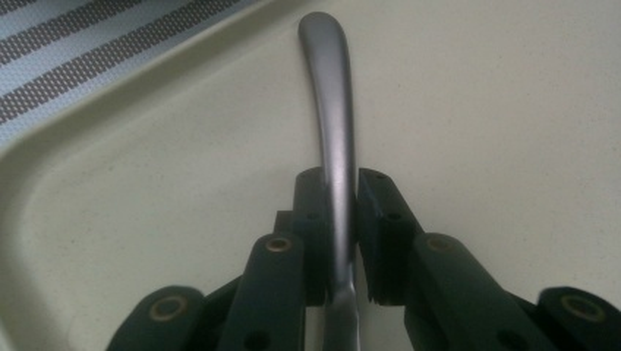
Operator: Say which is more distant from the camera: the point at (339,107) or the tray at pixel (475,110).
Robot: The tray at pixel (475,110).
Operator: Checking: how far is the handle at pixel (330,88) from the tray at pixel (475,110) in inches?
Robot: 2.6 inches.
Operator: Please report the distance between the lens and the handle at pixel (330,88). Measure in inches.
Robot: 4.1 inches.
